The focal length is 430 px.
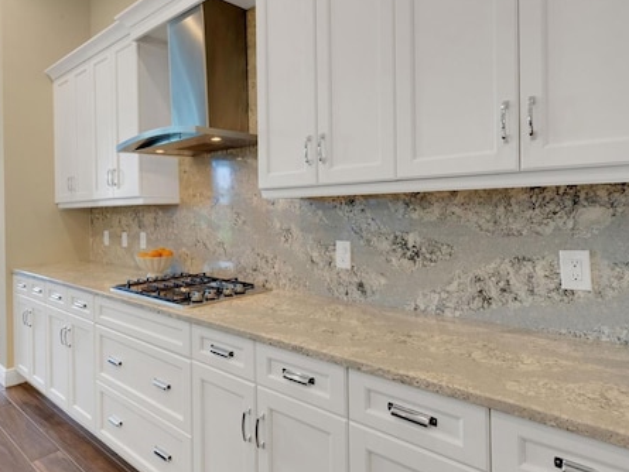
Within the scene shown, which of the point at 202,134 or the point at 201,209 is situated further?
the point at 201,209

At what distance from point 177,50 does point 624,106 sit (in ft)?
6.70

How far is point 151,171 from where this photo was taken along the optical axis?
2.70m

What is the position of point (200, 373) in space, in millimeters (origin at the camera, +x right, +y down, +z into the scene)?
(-449, 534, 1702)

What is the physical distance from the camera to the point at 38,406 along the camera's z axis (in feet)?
9.69

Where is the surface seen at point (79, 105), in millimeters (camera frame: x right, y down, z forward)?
(-1754, -978, 3107)

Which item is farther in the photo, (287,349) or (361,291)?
(361,291)

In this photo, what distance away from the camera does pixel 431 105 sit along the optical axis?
1364 millimetres

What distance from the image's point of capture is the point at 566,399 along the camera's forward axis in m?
0.99

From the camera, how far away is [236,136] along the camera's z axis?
2064mm

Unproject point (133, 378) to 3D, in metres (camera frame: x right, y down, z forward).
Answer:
(-0.86, 0.67, 2.06)

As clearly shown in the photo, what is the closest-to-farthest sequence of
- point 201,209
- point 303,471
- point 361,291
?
point 303,471, point 361,291, point 201,209

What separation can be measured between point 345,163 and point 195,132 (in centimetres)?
79

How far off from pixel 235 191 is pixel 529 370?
1.73 m

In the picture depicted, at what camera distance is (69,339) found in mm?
2517

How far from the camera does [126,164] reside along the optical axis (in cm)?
275

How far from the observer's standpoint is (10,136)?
3.17 meters

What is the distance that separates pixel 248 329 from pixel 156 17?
6.24 ft

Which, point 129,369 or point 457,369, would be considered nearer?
point 457,369

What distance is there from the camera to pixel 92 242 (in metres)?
3.64

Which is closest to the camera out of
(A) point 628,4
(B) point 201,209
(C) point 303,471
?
(A) point 628,4

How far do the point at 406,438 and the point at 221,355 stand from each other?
2.44ft

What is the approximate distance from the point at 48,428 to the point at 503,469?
2.69 meters
